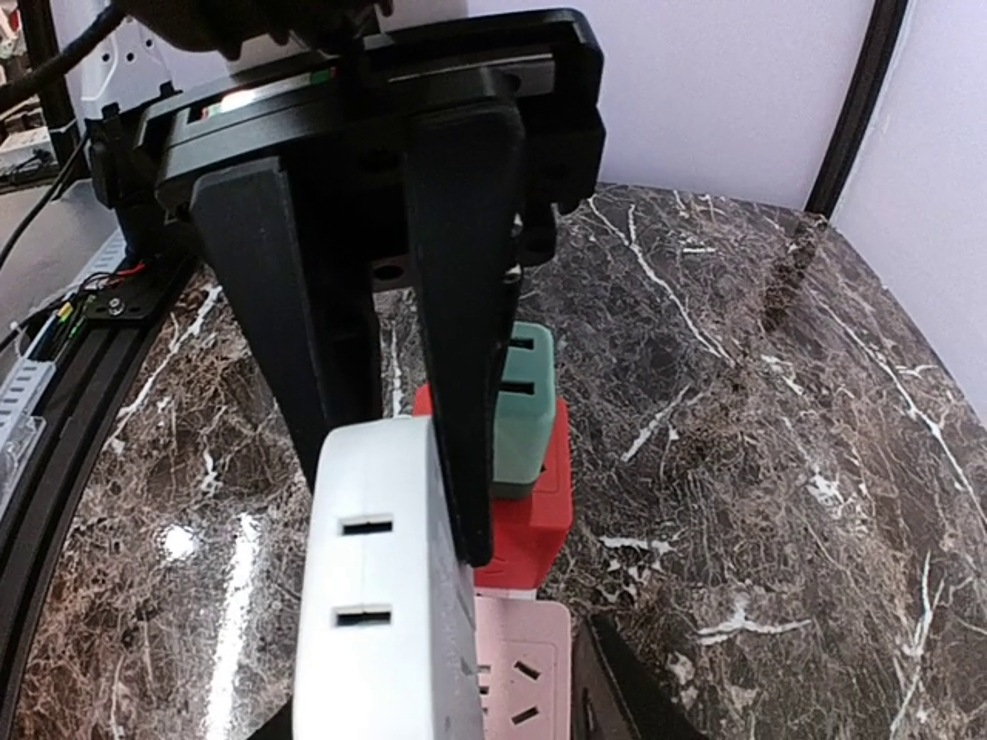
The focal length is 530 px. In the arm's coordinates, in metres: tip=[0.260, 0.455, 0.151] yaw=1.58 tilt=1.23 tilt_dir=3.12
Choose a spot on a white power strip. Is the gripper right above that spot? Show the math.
White power strip: pixel (386, 663)
Where the gripper would land: (480, 639)
Offset right in the picture ~ -0.014 m
Offset up in the picture ~ -0.016 m
Picture right, in the arm's axes = (cos(yaw), sin(yaw)) = (cos(1.58), sin(1.58)) = (-0.009, 1.000)
Picture up, in the arm's axes = (-sin(yaw), cos(yaw)) = (-1.000, -0.009)
Move = offset right * picture right + offset up * picture up = -0.014 * (-0.009, 1.000) + (-0.016) * (-1.000, -0.009) = (0.016, -0.014) m
New position = tip + move = (0.260, 0.455) + (0.016, -0.014) = (0.276, 0.441) m
Distance to move = sqrt(0.016**2 + (-0.014)**2) = 0.021 m
Lined up (within 0.02 m)? 0.021 >= 0.02, so no
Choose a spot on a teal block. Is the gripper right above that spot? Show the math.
Teal block: pixel (526, 401)
Where the gripper would land: (480, 639)
Offset right in the picture ~ 0.013 m
Offset up in the picture ~ 0.067 m
Picture right, in the arm's axes = (cos(yaw), sin(yaw)) = (cos(1.58), sin(1.58)) = (-0.009, 1.000)
Picture up, in the arm's axes = (-sin(yaw), cos(yaw)) = (-1.000, -0.009)
Move = offset right * picture right + offset up * picture up = 0.013 * (-0.009, 1.000) + 0.067 * (-1.000, -0.009) = (-0.067, 0.012) m
New position = tip + move = (0.260, 0.455) + (-0.067, 0.012) = (0.193, 0.467) m
Distance to move = sqrt((-0.067)**2 + 0.012**2) = 0.068 m
Lined up (within 0.02 m)? 0.068 >= 0.02, so no
